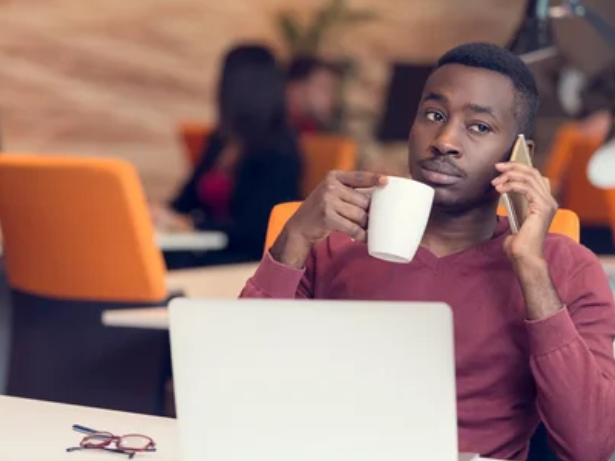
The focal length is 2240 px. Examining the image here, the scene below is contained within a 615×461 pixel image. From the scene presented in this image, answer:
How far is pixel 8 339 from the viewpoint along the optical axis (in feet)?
22.8

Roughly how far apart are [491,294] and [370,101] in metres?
10.6

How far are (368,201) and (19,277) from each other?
108 inches

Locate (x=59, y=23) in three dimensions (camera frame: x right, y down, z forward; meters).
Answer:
(-1.31, -1.09, 11.81)

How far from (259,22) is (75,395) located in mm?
7697

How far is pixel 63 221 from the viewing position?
5130mm

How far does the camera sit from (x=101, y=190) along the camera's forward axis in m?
5.01

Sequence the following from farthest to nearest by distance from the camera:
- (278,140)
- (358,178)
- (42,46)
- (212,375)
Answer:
(42,46) > (278,140) > (358,178) > (212,375)

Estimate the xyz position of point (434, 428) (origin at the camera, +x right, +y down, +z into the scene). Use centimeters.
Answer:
(12, 19, 220)

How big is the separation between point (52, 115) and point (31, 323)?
658 centimetres

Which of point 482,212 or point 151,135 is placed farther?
point 151,135

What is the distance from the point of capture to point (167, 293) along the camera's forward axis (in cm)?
518

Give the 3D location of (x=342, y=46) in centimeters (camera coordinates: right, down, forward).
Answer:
(21, -109, 1326)

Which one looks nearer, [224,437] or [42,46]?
[224,437]

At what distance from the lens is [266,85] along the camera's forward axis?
7155 millimetres

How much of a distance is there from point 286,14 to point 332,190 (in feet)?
33.3

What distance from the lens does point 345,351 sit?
2192 millimetres

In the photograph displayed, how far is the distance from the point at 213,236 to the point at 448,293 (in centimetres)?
364

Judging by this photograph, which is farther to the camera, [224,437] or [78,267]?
[78,267]

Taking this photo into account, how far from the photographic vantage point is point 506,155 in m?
2.90

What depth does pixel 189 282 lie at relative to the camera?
4.97m

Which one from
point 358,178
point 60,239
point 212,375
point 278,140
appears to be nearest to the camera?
point 212,375

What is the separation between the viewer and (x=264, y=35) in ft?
42.0
